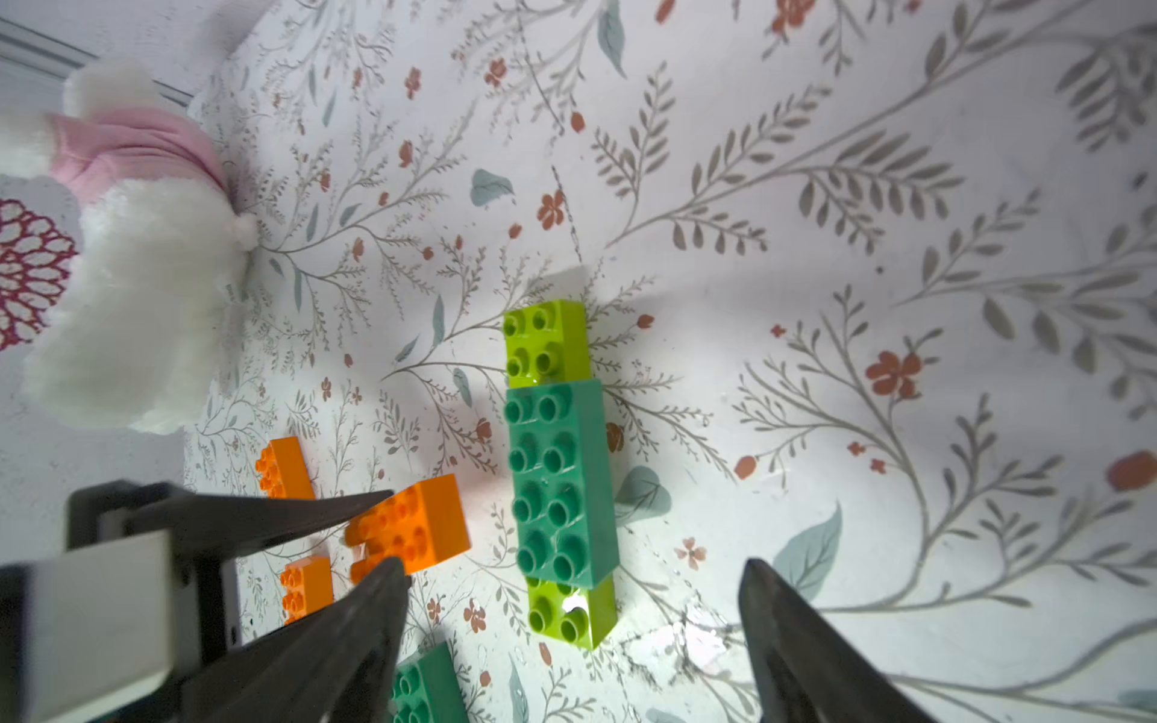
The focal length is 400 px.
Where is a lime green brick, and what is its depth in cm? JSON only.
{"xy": [548, 355], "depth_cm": 16.0}
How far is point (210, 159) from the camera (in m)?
0.391
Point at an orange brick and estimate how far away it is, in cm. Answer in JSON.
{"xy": [416, 528], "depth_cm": 16.8}
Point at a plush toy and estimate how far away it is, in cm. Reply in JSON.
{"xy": [122, 359], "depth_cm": 29.5}
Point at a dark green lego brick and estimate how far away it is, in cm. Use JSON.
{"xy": [560, 458], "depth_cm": 13.7}
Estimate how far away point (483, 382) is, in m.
0.216
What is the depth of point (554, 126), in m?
0.190
